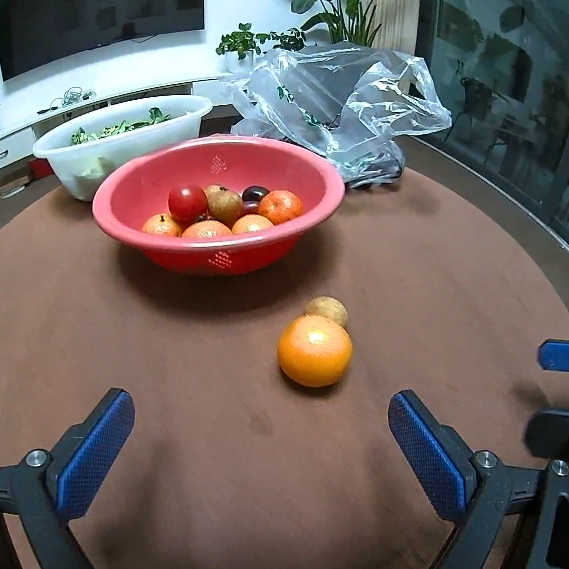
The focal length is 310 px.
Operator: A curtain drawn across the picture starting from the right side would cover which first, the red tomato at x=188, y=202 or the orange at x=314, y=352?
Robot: the orange
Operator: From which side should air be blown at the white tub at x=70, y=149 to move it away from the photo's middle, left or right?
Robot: right
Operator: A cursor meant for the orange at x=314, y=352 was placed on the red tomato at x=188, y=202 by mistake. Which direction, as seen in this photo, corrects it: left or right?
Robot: right
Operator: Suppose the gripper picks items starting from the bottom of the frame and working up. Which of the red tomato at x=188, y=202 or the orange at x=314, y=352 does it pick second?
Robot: the red tomato
